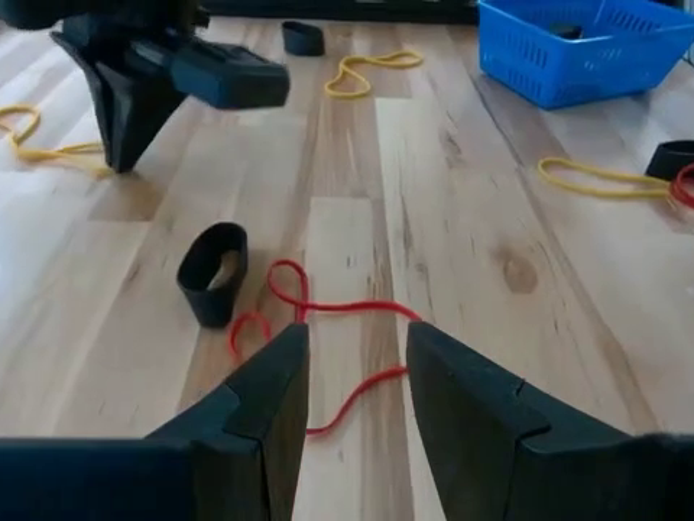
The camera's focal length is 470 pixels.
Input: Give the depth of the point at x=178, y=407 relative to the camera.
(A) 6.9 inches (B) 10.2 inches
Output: A
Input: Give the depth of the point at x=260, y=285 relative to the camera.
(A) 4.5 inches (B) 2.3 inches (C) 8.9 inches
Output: C
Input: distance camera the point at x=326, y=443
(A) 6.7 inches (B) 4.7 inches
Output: A
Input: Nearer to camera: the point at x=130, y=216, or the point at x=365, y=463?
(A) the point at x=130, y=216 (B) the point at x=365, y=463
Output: B
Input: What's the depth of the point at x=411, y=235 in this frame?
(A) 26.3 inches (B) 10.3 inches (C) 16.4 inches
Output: B
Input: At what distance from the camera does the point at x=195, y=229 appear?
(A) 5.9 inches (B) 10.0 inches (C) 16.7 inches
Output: B
